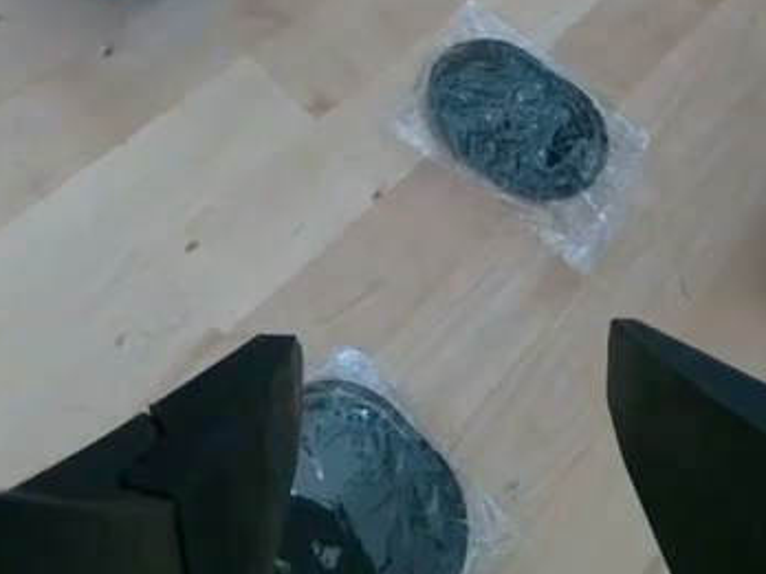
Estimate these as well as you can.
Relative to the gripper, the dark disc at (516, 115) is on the right.
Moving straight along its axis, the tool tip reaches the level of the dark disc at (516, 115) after 255 millimetres.
